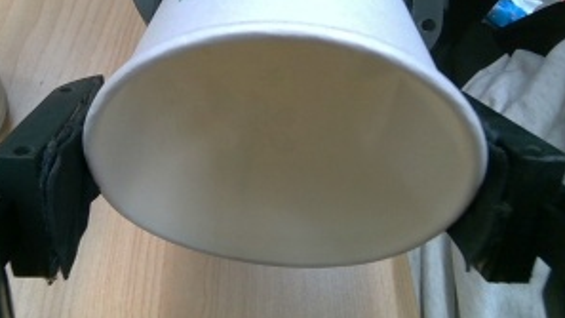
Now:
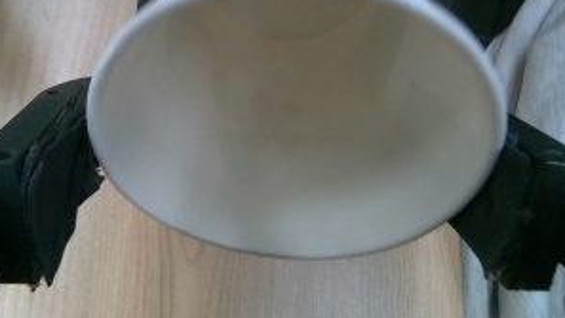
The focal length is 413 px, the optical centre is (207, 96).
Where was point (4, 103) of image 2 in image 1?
hidden
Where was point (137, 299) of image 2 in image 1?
out of view
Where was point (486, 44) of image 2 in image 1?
hidden
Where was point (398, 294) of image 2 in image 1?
out of view
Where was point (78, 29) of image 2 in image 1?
hidden
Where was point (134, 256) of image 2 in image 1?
out of view
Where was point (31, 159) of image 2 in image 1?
on the gripper
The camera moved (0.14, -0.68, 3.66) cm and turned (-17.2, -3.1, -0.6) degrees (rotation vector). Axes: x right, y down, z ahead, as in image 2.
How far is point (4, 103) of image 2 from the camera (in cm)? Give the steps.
Same point in image 1: hidden, so can't triangulate
Depth by eye ≈ 18.0 cm
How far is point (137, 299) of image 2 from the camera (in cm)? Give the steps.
Same point in image 1: out of view, so can't triangulate
Depth by eye ≈ 16.6 cm
